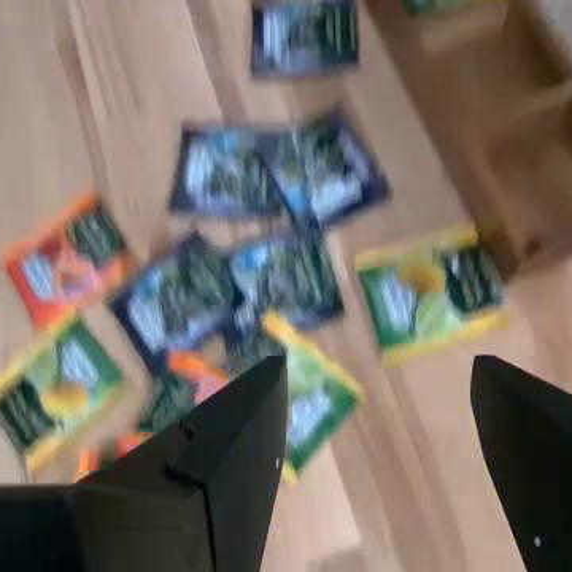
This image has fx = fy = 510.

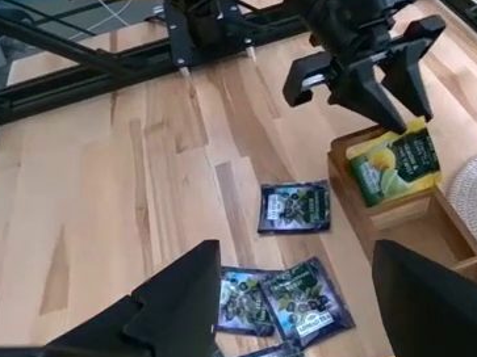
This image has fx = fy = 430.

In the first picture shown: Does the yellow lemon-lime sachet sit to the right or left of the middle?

right

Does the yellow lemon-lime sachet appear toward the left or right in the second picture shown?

right

